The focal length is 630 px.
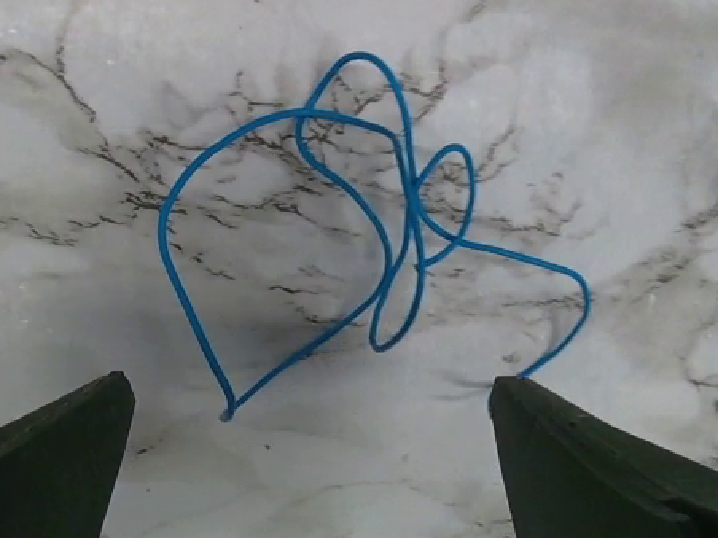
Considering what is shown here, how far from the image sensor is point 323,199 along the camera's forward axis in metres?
0.169

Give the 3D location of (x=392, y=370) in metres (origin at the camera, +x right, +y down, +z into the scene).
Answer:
(0.010, 0.030, 0.186)

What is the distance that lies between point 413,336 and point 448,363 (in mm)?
15

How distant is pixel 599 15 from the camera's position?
17.7 centimetres

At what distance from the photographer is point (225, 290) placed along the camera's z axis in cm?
16.7

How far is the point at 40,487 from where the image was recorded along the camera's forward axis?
97mm

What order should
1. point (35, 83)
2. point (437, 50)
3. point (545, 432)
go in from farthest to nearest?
point (437, 50)
point (35, 83)
point (545, 432)

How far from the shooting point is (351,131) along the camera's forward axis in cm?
16.7

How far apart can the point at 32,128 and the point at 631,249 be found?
0.565 ft

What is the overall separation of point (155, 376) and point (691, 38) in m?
0.180

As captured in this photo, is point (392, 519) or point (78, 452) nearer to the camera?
point (78, 452)

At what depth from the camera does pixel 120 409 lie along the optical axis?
0.135 metres

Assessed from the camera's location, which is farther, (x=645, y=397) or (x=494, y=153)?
(x=645, y=397)

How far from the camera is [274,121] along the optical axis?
0.156 m

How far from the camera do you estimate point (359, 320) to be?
0.589 feet

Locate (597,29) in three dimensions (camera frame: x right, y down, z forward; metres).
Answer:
(0.066, -0.066, 0.178)

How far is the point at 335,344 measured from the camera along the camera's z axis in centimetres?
17.9

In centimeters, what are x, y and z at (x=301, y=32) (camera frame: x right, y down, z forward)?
(-1.4, -5.8, 15.8)

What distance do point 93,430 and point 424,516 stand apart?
122 millimetres

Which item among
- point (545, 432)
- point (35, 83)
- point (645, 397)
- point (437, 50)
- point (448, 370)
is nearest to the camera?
point (545, 432)

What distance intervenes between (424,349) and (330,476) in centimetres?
4.9

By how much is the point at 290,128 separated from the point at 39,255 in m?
0.071

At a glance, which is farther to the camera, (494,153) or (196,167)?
(494,153)
